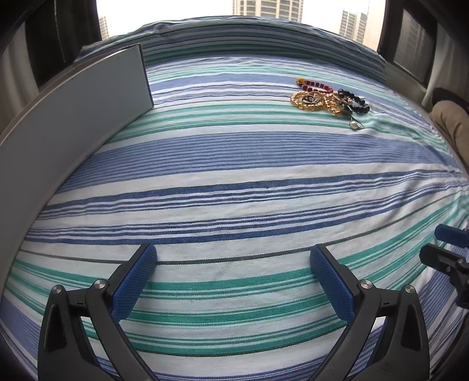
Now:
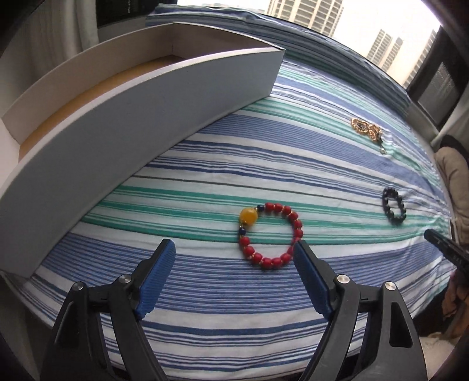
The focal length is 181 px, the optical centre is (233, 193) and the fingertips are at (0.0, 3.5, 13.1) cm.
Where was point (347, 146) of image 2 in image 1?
[273, 138]
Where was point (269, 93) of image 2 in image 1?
[150, 105]
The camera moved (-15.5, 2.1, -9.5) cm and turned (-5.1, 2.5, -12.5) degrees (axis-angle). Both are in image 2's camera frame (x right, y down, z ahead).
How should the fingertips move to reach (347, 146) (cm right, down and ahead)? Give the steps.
Match in image 1: (273, 138)
Lens distortion: too large to triangulate
Depth ~ 26.6 cm
Right of the camera ~ 20.2 cm
Down from the camera ~ -8.3 cm
From the fingertips = (right, down, depth) - fingertips = (20.2, -8.3, 26.6) - (0.0, 3.5, 13.1) = (20.2, -11.8, 13.5) cm
Between the fingers? no
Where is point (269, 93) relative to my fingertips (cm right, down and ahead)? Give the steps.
Match in image 1: (150, 105)
Lens distortion: too large to triangulate
Depth ~ 28.1 cm
Right of the camera ~ 6.4 cm
Down from the camera ~ -17.8 cm
From the fingertips = (right, down, depth) - fingertips = (6.4, -17.8, 28.1) - (0.0, 3.5, 13.1) = (6.4, -21.3, 15.0) cm
Between the fingers? no
